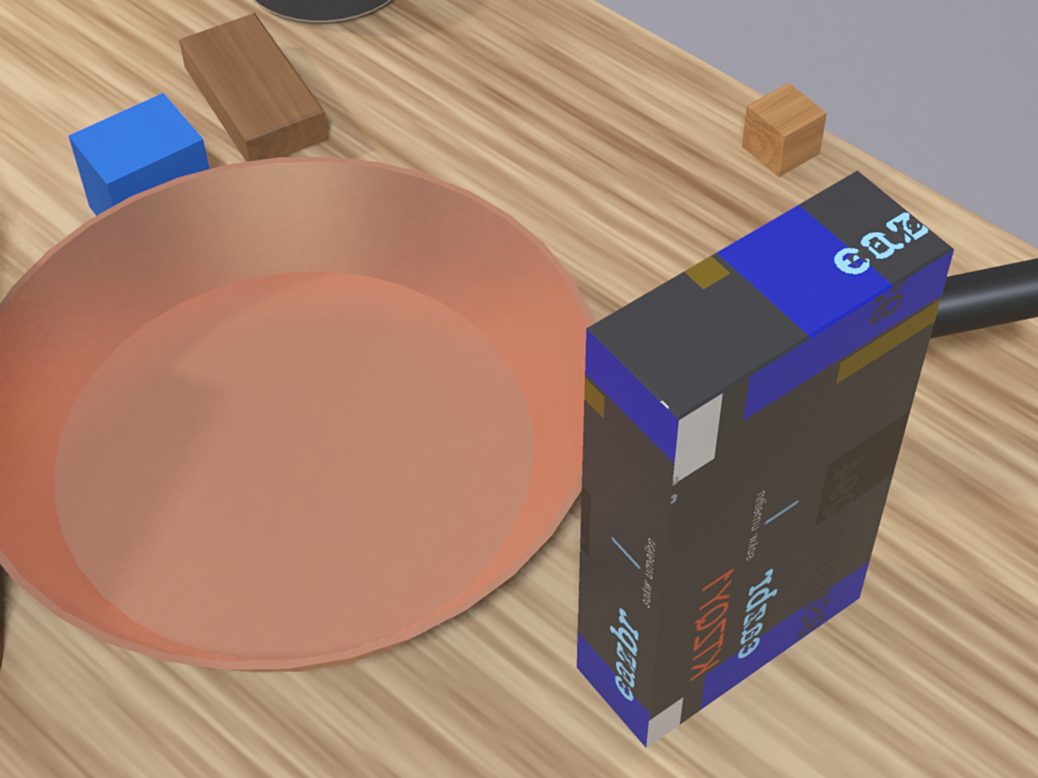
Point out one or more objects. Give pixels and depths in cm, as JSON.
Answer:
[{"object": "pan", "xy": [302, 411], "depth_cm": 68.9}]

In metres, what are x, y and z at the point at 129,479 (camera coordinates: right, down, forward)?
(-0.150, 0.035, 0.669)

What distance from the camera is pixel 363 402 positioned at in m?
0.69

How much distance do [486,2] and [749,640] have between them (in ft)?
1.27

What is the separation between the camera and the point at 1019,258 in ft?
2.43

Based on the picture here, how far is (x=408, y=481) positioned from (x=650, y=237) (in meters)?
0.16

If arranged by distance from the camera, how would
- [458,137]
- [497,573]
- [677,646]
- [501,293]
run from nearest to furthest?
[677,646], [497,573], [501,293], [458,137]

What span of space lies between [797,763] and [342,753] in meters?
0.16

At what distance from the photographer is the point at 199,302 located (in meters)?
0.72

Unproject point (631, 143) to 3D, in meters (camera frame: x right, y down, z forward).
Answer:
(0.051, -0.111, 0.786)

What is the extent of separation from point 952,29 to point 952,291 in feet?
4.26

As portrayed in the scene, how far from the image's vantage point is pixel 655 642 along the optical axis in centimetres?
54.4

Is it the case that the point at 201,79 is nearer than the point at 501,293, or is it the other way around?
the point at 501,293

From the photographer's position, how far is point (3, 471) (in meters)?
0.64

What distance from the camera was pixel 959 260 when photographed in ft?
2.43

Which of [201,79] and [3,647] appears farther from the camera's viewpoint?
[201,79]

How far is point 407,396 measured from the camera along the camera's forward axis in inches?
27.27

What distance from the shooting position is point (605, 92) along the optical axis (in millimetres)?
807
